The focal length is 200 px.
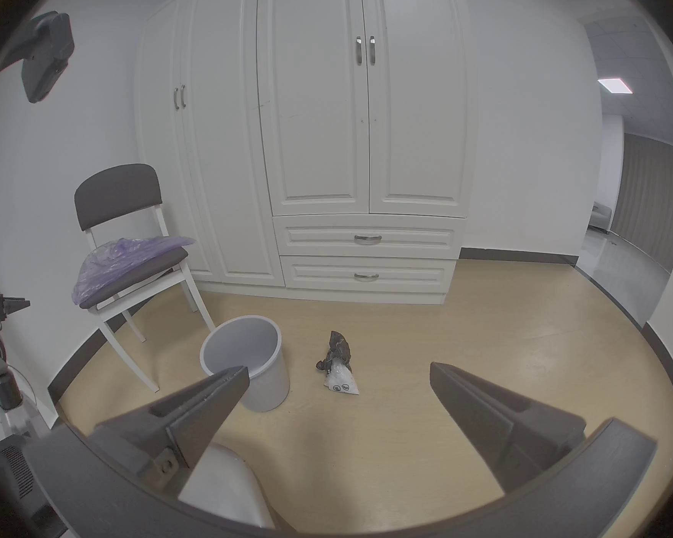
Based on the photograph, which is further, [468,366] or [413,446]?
[468,366]

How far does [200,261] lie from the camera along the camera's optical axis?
978 millimetres

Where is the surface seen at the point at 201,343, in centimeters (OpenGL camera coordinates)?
(-60.4, -33.3, -74.5)

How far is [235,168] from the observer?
0.71m

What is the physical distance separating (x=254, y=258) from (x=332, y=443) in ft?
2.68

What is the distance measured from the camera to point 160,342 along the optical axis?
72.7 centimetres

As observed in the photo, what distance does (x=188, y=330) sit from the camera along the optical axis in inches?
31.99

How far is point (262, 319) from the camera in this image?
56.0 centimetres

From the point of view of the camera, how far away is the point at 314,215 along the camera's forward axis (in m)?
0.77

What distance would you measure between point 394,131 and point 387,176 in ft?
0.53

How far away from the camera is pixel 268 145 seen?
0.65m

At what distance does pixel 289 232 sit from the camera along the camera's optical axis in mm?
824

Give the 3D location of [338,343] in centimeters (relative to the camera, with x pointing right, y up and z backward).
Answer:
(0.5, -22.2, -57.0)

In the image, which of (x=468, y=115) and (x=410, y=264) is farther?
(x=410, y=264)

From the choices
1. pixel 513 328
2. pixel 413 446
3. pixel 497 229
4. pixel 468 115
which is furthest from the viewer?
pixel 497 229

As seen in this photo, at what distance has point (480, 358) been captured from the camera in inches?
24.70

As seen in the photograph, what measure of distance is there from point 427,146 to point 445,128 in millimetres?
92

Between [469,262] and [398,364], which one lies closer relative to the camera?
[398,364]

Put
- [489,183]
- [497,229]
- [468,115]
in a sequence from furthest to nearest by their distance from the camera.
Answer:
1. [497,229]
2. [489,183]
3. [468,115]

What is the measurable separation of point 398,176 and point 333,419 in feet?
2.72

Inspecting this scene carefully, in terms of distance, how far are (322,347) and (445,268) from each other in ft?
2.04

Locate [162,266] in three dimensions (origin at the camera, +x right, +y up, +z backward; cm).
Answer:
(-52.6, 0.9, -47.7)

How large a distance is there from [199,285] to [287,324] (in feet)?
2.32
